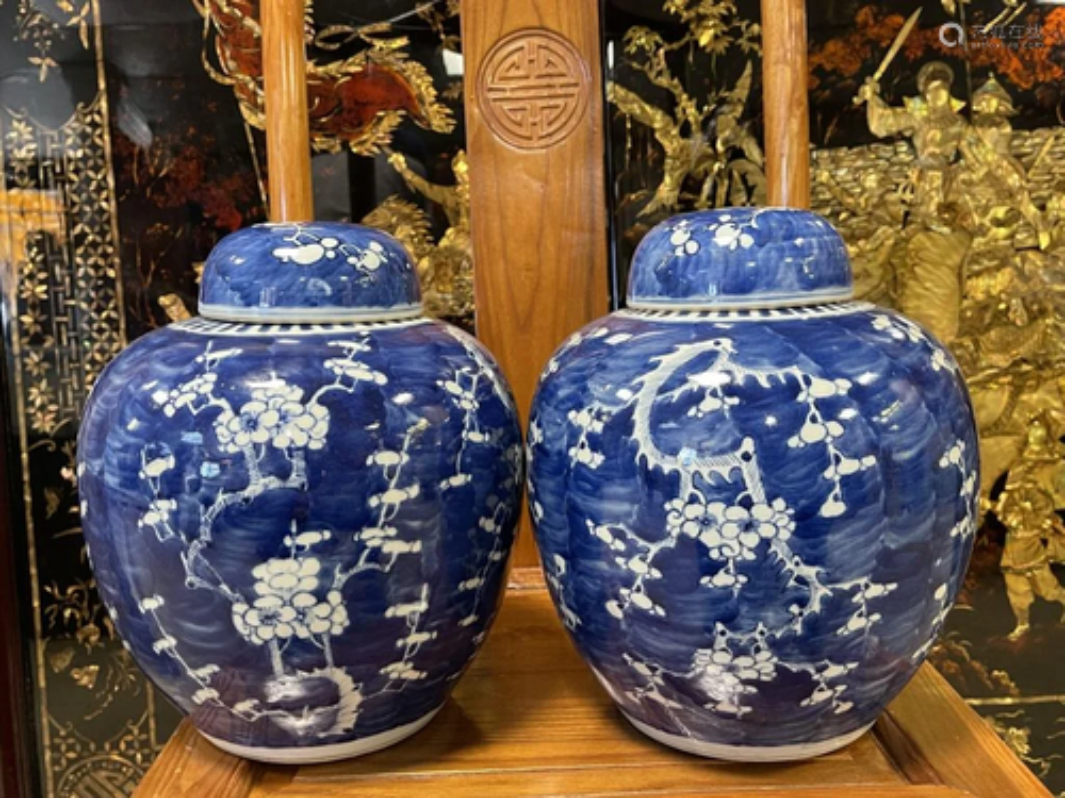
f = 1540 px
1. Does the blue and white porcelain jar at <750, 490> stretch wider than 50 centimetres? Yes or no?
No
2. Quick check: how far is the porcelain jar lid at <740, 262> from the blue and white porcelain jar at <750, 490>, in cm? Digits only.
14.0
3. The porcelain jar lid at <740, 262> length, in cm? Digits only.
12.8
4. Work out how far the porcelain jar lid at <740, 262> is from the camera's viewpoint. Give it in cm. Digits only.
90.6
